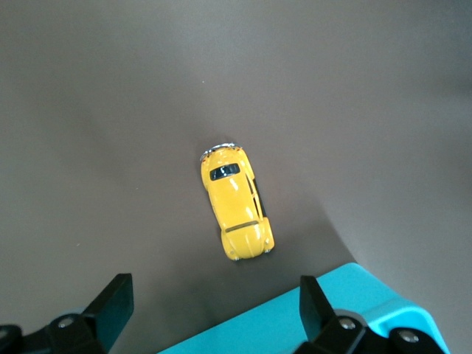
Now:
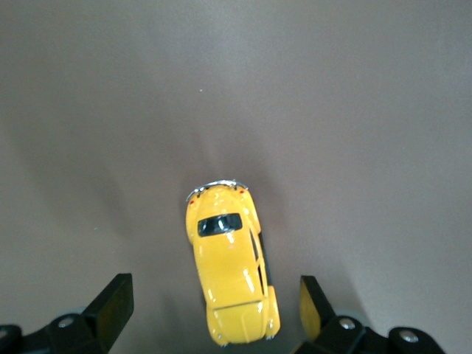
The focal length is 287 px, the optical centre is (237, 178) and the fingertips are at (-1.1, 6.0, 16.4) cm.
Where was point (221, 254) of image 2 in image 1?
[227, 191]
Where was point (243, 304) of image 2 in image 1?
[245, 226]
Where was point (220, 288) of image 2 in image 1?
[228, 215]
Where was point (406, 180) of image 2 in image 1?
[357, 132]
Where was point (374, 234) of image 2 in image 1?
[337, 174]
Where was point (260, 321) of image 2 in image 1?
[259, 239]
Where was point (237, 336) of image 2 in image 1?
[244, 251]
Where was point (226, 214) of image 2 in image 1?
[228, 165]
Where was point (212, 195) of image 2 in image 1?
[217, 154]
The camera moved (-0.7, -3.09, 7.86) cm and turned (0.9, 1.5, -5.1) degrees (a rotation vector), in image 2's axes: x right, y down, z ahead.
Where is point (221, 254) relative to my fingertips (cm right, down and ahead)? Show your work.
Match in image 1: (227, 191)
Lens distortion: small
Without the rotation = (227, 191) rotated by (-0.9, -1.5, 5.1) degrees = (218, 194)
Disparity in y = 194 - 254 = -60 px
Pixels from centre = 194 - 178 = 16 px
Depth = (focal length · move down - pixels from centre · move ahead) / disparity = (287 · (-3.09) - 16 · 7.86) / (-60) = (-886.83 - 125.76) / (-60) = -1012.59 / (-60) = 16.9 cm
Right of the camera = (x - centre x) · depth / focal length = (221 - 237) · 16.9 / 287 = -0.9 cm
Down from the camera = (y - centre y) · depth / focal length = (254 - 178) · 16.9 / 287 = 4.5 cm
From the fingertips = (right, down, depth) - fingertips = (-0.9, 4.5, 16.9) - (-1.1, 6.0, 16.4) = (0.2, -1.5, 0.5) cm
Between the fingers? maybe
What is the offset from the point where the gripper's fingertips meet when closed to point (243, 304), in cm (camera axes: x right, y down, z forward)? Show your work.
Match in image 1: (245, 226)
Lens distortion: small
Without the rotation = (245, 226) rotated by (-0.9, -1.5, 5.1) degrees = (233, 231)
Disparity in y = 231 - 304 = -73 px
Pixels from centre = 231 - 178 = 53 px
Depth = (focal length · move down - pixels from centre · move ahead) / disparity = (287 · (-3.09) - 53 · 7.86) / (-73) = (-886.83 - 416.58) / (-73) = -1303.41 / (-73) = 17.9 cm
Right of the camera = (x - centre x) · depth / focal length = (243 - 237) · 17.9 / 287 = 0.4 cm
Down from the camera = (y - centre y) · depth / focal length = (304 - 178) · 17.9 / 287 = 7.9 cm
From the fingertips = (right, down, depth) - fingertips = (0.4, 7.9, 17.9) - (-1.1, 6.0, 16.4) = (1.5, 1.9, 1.5) cm
Between the fingers? no
